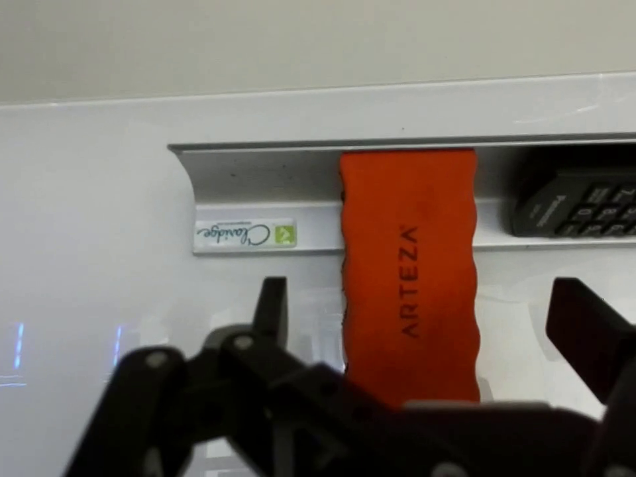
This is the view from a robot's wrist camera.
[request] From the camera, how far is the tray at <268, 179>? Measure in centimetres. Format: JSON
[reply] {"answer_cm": 22.1}
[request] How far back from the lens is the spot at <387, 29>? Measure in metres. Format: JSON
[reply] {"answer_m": 0.283}
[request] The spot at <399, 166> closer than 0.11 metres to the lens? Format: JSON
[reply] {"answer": false}
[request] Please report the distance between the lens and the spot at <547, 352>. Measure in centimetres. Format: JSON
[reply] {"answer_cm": 23.5}
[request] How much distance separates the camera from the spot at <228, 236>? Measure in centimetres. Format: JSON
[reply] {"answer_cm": 24.0}
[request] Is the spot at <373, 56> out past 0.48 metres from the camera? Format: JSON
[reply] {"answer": false}
